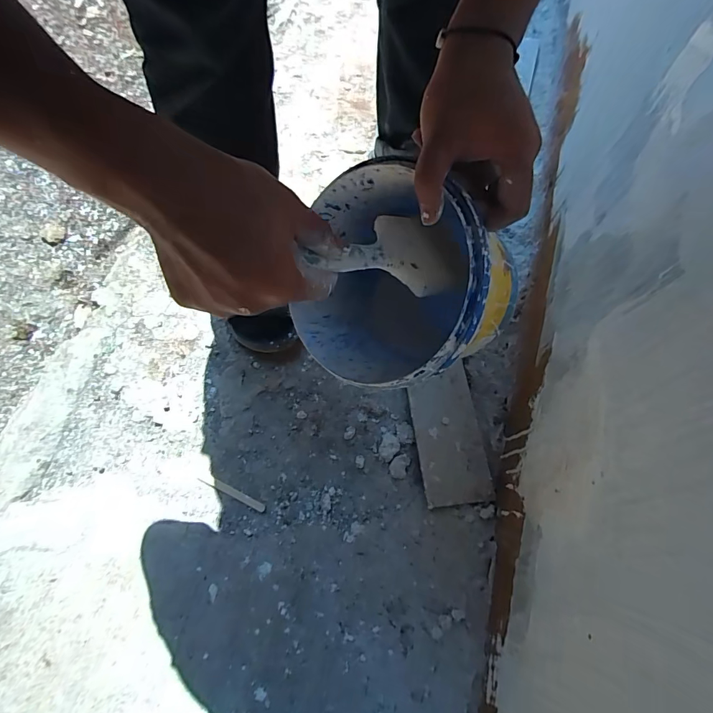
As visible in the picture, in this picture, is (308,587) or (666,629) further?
(308,587)

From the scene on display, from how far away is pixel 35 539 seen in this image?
0.524 meters

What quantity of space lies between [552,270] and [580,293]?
126mm

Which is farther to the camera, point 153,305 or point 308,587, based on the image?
point 153,305

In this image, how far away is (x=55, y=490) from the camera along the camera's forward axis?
559mm

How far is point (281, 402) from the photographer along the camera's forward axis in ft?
2.027

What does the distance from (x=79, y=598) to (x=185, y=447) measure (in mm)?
217

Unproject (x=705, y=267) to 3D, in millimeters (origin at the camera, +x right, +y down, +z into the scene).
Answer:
(251, -64, 286)

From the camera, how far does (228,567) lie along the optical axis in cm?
52.6

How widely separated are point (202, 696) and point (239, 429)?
321 mm

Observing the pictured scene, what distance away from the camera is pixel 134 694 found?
476 mm

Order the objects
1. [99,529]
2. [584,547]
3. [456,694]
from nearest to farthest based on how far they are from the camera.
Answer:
[584,547] < [456,694] < [99,529]

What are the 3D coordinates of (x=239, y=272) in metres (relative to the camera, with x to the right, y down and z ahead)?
(-0.057, -0.041, 0.193)

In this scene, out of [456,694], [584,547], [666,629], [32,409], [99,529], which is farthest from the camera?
[32,409]

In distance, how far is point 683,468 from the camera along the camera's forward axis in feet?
0.852

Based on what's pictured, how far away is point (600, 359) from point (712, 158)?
7.17 inches

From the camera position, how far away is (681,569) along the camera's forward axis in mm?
243

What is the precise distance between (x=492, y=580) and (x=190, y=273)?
508 millimetres

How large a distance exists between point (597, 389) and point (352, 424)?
338 mm

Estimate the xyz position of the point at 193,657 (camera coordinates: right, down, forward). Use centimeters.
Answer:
(-20.0, 36.9, 48.7)

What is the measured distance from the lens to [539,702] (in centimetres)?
34.2

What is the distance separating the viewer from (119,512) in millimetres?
553

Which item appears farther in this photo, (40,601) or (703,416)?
(40,601)
